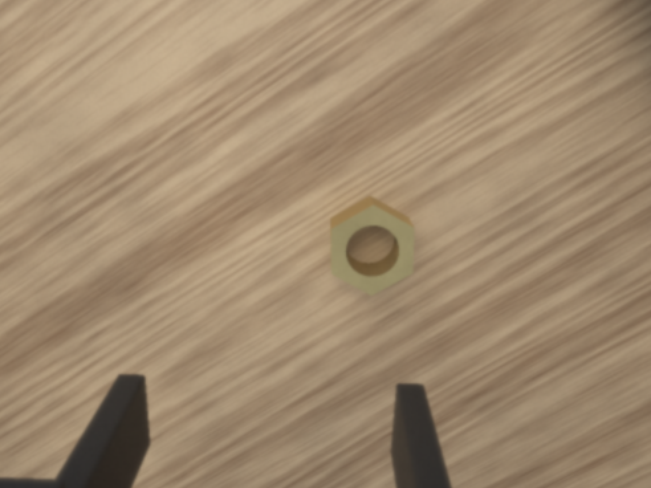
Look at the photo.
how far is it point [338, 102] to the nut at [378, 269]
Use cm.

Best guess: 6.8 centimeters.

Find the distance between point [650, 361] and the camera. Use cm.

Somewhere near 27.9 centimeters.

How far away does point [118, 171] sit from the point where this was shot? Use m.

About 0.252 meters.

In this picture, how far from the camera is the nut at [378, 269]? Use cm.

I'd estimate 25.4 centimeters.

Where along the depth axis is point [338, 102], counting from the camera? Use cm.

It's roughly 24.5 centimeters from the lens.

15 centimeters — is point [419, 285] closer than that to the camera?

no

